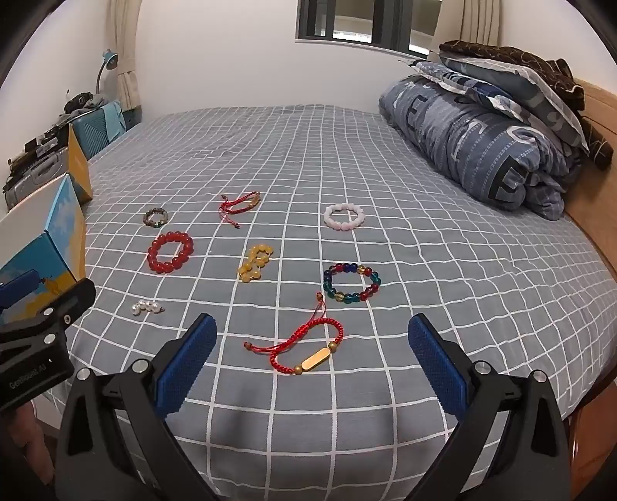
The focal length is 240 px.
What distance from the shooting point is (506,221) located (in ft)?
1.350

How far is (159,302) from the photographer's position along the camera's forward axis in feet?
0.731

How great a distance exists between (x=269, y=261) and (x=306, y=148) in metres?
0.546

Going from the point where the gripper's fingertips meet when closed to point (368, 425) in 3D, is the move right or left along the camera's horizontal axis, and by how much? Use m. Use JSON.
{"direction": "right", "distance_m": 0.040}

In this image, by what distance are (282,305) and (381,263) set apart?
0.142 m

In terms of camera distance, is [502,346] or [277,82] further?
[277,82]

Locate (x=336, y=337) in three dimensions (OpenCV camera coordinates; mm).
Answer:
(20, 83, 217)

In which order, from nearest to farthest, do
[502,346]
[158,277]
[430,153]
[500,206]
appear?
[502,346], [158,277], [500,206], [430,153]

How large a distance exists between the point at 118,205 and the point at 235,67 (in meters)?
1.011

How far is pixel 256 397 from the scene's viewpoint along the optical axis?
0.527 ft

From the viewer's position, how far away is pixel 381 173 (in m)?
0.579

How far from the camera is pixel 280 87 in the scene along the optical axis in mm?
1004

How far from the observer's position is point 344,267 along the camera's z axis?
290 mm

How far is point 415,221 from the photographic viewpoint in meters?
0.382

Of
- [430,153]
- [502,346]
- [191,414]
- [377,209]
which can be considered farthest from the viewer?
[430,153]

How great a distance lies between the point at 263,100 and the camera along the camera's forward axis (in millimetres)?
1045

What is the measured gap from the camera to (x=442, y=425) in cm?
13.8

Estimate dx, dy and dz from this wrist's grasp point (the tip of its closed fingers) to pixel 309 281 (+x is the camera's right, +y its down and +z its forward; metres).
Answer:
(-0.008, -0.001, 0.143)

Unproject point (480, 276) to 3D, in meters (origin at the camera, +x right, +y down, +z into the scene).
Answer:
(0.240, 0.037, 0.284)

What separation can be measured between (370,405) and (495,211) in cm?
54.1

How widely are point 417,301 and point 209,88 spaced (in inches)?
53.83

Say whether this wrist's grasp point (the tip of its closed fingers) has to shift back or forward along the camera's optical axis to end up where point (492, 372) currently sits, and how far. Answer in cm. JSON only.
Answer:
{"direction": "back", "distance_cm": 7.2}

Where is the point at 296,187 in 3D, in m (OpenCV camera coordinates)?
(-0.038, -0.128, 0.467)

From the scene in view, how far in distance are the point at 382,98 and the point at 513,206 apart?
87.1 centimetres

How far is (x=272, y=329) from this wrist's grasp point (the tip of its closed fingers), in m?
0.108

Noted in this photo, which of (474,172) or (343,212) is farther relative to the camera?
(474,172)

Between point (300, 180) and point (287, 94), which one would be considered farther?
point (287, 94)
